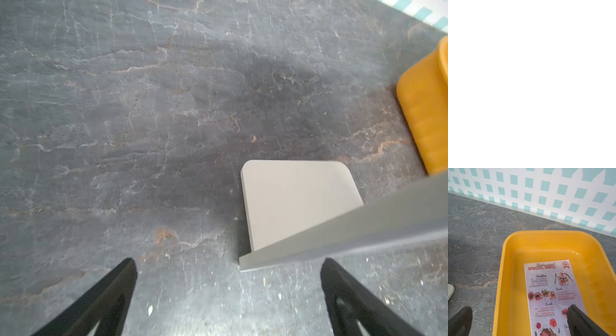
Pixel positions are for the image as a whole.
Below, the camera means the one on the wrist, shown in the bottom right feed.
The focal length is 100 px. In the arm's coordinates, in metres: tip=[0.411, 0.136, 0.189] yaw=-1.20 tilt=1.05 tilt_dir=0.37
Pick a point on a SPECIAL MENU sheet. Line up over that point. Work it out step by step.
SPECIAL MENU sheet: pixel (549, 294)
Going straight down, the gripper lands at: (519, 323)
Error right in the image ≈ 0.079 m
Error up in the image ≈ 0.060 m
Image right, in the arm's axes = (cos(yaw), sin(yaw)) = (cos(-1.20), sin(-1.20)) = (0.362, -0.932)
Image up, in the arm's axes = (-sin(yaw), cos(yaw)) = (0.932, 0.362)
Move = error right × image right + error up × image up = 0.079 × (0.362, -0.932) + 0.060 × (0.932, 0.362) = (0.085, -0.052) m
New position = tip + move = (0.411, 0.136) + (0.085, -0.052) = (0.496, 0.084) m
Distance to move = √(0.085² + (-0.052)²) = 0.100 m
Already lined up (within 0.02 m)? 0.100 ≥ 0.02, so no
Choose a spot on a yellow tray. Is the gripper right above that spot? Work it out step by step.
Yellow tray: pixel (612, 294)
Going straight down, the gripper lands at: (519, 323)
Error right in the image ≈ 0.204 m
Error up in the image ≈ 0.050 m
Image right, in the arm's axes = (cos(yaw), sin(yaw)) = (cos(-1.20), sin(-1.20)) = (0.362, -0.932)
Image up, in the arm's axes = (-sin(yaw), cos(yaw)) = (0.932, 0.362)
Move = error right × image right + error up × image up = 0.204 × (0.362, -0.932) + 0.050 × (0.932, 0.362) = (0.120, -0.172) m
New position = tip + move = (0.411, 0.136) + (0.120, -0.172) = (0.531, -0.036) m
Distance to move = √(0.120² + (-0.172)²) = 0.210 m
Lined up (within 0.02 m)? 0.210 ≥ 0.02, so no
